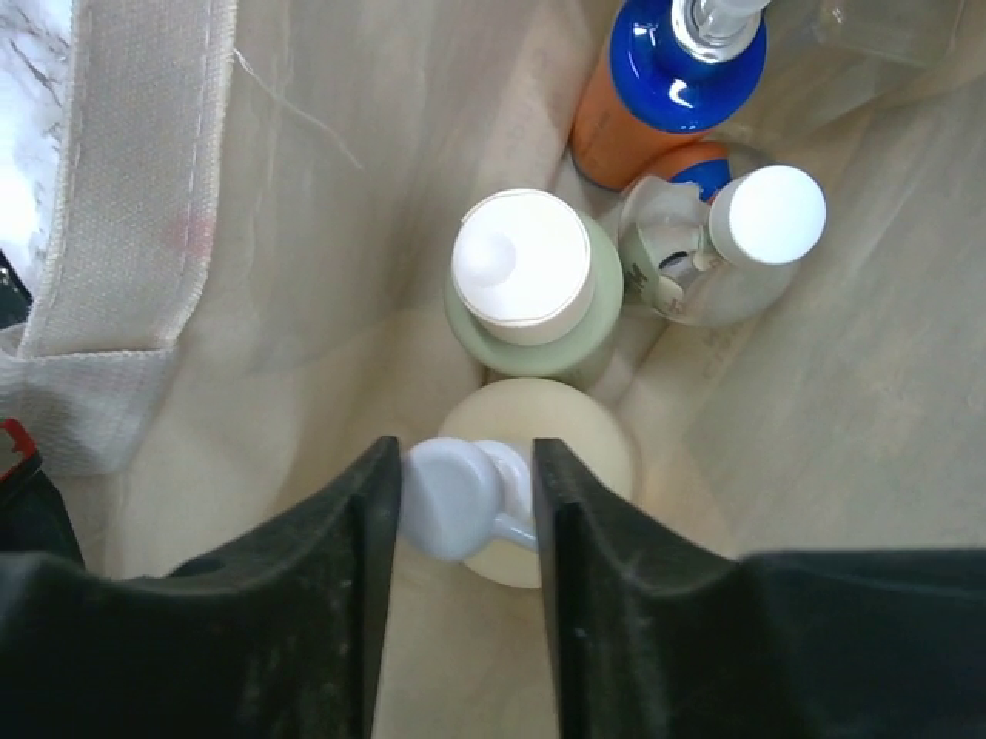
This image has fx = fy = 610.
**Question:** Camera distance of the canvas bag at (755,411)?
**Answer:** Roughly 26.7 cm from the viewpoint.

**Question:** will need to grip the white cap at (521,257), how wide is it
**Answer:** My estimate is 4.7 cm.

